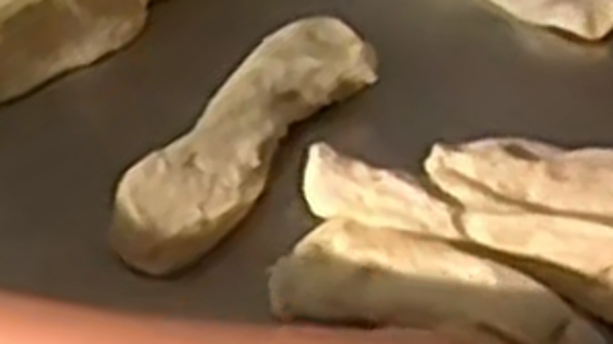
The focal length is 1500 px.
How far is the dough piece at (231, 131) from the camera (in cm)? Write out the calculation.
Opposite edges: (352, 29), (121, 260)
Actual size ≈ 14.0 cm
Size in pixels = √((352 − 121)² + (260 − 29)²) = 327 px
Depth = focal length × actual size / size in pixels = 1500 × 14.0 / 327 = 64.2 cm
